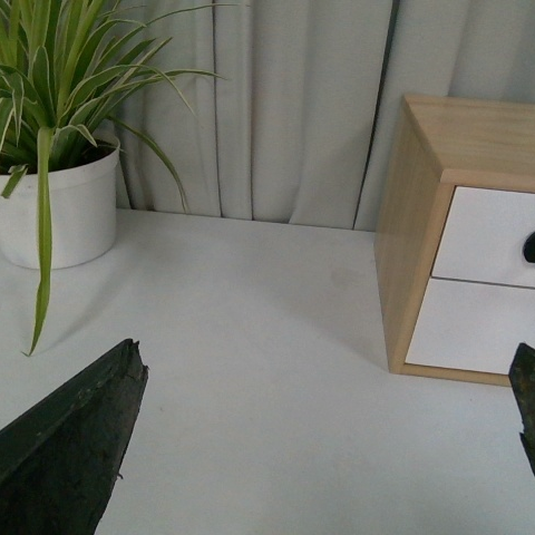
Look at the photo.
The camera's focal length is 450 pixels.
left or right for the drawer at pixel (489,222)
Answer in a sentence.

It's right for the drawer at pixel (489,222).

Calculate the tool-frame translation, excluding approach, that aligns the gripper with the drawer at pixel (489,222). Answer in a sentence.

Move 15.1 centimetres right and 6.9 centimetres down.

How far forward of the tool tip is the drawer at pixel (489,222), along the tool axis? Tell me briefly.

Around 23.6 centimetres forward.

